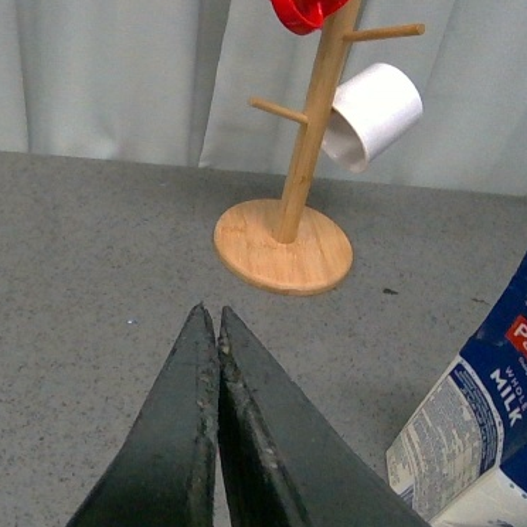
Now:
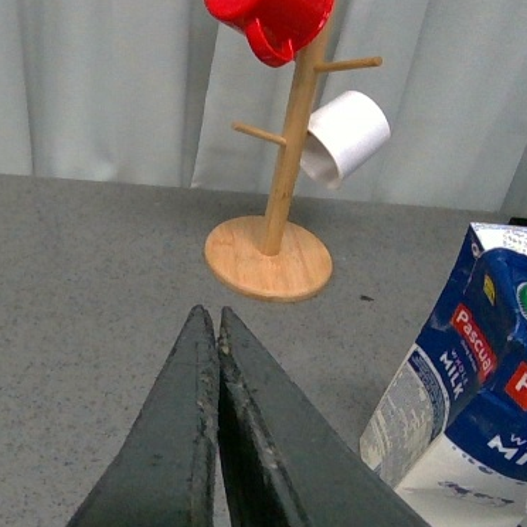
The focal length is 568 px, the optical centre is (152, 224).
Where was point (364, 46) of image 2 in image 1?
[396, 14]
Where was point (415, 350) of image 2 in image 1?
[459, 363]
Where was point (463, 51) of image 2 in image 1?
[503, 20]
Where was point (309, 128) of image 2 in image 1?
[334, 104]
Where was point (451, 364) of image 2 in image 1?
[505, 384]
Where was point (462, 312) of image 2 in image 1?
[522, 325]
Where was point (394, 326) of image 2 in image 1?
[421, 323]
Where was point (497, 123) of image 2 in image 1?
out of view
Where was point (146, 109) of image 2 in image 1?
[152, 82]
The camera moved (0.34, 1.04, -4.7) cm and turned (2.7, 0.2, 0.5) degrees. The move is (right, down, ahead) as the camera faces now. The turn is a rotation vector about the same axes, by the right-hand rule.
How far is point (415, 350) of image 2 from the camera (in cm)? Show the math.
Match in image 1: (459, 363)
Lens distortion: small
Corrected for the turn = (459, 363) rotated by (-2.7, -0.2, -0.5) degrees = (462, 389)
Disparity in x = 462 - 415 = 47 px
Pixels from centre = 462 - 152 = 310 px
Depth = (focal length * move right - pixels from centre * move ahead) / disparity = (568 * 0.34 - 310 * (-4.7)) / 47 = (193.12 - (-1457)) / 47 = 1650.12 / 47 = 35.1 cm
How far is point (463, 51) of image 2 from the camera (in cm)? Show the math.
Match in image 1: (503, 20)
Lens distortion: small
Corrected for the turn = (503, 20) rotated by (-2.7, -0.2, -0.5) degrees = (493, 47)
Disparity in x = 493 - 463 = 30 px
Pixels from centre = 493 - 152 = 341 px
Depth = (focal length * move right - pixels from centre * move ahead) / disparity = (568 * 0.34 - 341 * (-4.7)) / 30 = (193.12 - (-1602.7)) / 30 = 1795.82 / 30 = 59.9 cm
